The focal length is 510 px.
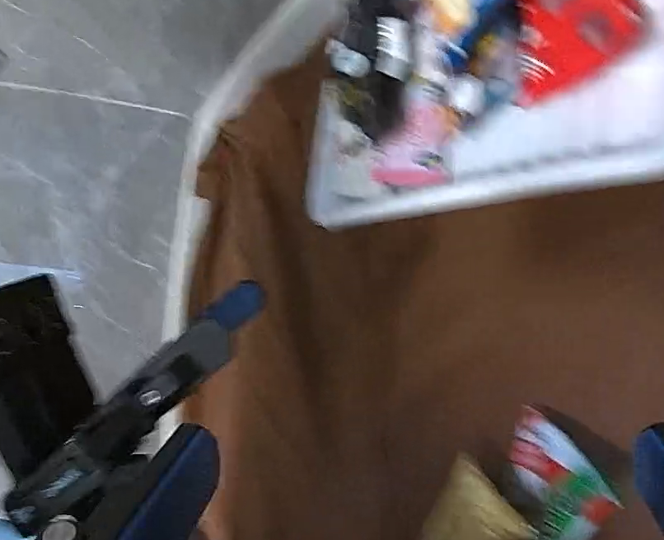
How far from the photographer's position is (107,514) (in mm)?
77

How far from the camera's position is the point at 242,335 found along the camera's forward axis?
0.528 metres

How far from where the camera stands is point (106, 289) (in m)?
0.633

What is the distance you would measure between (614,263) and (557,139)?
6.3cm

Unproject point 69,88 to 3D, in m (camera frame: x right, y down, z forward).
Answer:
(-0.369, -0.242, 0.590)

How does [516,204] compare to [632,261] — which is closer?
[632,261]

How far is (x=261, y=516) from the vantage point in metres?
0.460

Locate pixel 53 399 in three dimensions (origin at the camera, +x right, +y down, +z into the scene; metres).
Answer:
(-0.142, 0.062, 0.218)

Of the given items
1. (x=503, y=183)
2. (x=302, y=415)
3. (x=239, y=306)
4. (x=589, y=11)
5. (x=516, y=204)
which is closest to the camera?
(x=589, y=11)

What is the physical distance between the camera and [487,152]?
235mm

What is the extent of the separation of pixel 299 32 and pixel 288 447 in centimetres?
36.9

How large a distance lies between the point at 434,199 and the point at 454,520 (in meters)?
0.152

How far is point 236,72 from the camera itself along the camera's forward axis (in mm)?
538

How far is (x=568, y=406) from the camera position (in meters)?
0.178

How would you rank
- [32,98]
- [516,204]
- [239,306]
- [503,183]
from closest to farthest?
1. [503,183]
2. [516,204]
3. [239,306]
4. [32,98]

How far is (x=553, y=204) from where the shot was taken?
198mm

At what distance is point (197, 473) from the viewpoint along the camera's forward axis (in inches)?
3.92

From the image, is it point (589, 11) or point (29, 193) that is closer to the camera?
point (589, 11)

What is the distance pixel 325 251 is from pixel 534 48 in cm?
24.0

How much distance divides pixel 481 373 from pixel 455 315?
3.6 centimetres

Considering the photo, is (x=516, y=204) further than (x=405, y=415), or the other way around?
(x=405, y=415)

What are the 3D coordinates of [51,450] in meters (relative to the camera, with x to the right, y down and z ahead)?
(-0.135, 0.081, 0.198)

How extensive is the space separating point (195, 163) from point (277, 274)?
12.43 inches
